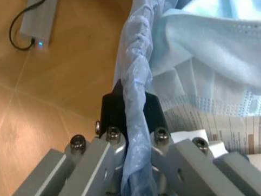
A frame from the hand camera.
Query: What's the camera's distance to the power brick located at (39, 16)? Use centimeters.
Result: It's about 84.7 centimeters away.
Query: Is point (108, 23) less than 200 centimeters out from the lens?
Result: yes
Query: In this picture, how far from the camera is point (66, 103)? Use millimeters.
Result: Roughly 846 millimeters from the viewpoint.
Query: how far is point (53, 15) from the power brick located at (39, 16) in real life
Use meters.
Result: Straight line: 0.072 meters.
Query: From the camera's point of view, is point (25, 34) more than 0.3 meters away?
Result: yes
